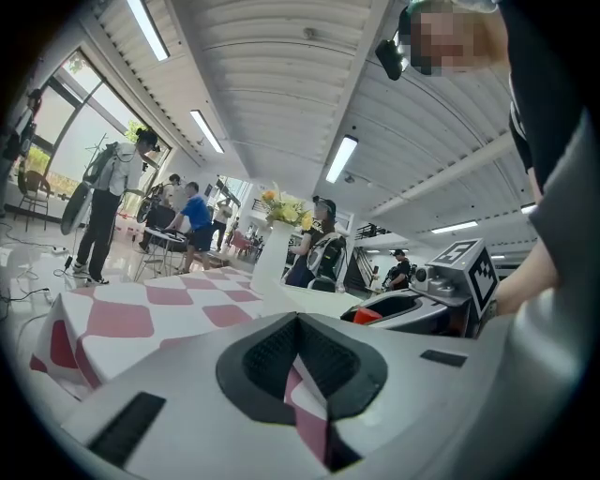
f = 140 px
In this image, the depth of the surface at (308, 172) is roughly 127.3 inches.
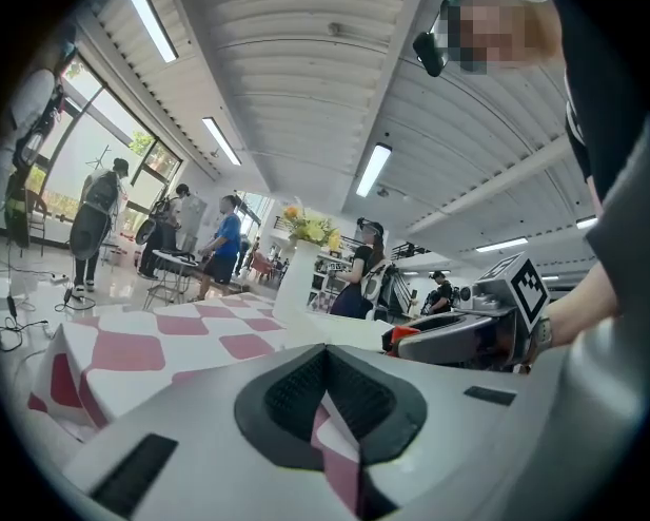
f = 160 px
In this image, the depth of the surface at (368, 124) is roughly 58.9 inches.
